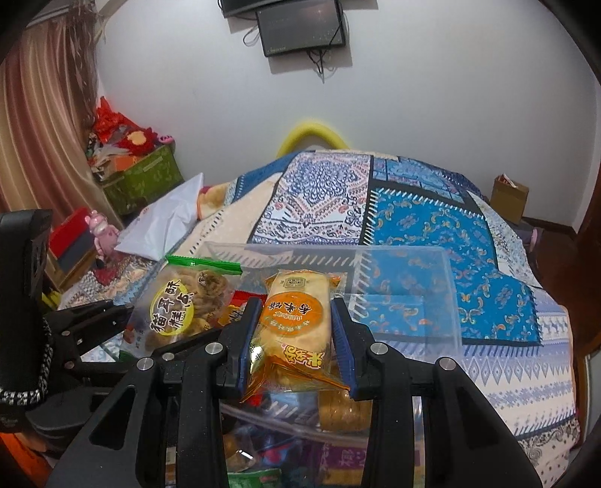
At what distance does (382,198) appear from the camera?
35.2 cm

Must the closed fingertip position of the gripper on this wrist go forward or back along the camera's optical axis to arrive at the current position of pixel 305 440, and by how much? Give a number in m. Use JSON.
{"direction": "forward", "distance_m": 0.022}

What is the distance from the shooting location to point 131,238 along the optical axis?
30.22 inches

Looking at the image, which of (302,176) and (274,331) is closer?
(274,331)

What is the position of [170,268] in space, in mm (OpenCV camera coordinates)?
(-99, 15, 168)

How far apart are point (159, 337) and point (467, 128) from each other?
139.4 centimetres

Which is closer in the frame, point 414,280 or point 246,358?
point 246,358

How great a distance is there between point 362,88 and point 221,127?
0.85m

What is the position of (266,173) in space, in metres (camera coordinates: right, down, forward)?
(-0.064, -0.178, 0.529)

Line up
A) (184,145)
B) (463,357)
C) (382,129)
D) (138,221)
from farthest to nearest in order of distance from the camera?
(184,145) > (382,129) > (138,221) > (463,357)

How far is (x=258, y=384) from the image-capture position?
0.09 meters

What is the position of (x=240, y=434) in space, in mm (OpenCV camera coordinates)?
(-50, 174, 162)

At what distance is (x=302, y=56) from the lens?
0.85 metres

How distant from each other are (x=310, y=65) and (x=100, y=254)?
4.344 feet

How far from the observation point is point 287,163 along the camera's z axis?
0.48 meters

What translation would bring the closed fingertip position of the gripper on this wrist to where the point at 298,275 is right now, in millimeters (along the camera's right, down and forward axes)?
(1, -21, 4)

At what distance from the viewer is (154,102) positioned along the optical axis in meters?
1.17

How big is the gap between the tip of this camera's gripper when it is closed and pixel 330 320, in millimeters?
30

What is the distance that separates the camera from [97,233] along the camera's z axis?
0.71m

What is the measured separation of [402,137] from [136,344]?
128.4 cm

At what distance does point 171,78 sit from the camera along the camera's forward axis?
103.0 cm

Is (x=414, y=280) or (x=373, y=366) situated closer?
(x=373, y=366)

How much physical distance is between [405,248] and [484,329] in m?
0.14

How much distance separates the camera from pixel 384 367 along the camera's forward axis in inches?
2.51

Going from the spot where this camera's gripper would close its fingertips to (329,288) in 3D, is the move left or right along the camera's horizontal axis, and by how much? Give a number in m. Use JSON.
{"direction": "right", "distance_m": 0.019}

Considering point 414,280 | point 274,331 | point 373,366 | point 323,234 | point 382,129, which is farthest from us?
point 382,129

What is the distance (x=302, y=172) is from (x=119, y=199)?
1465mm
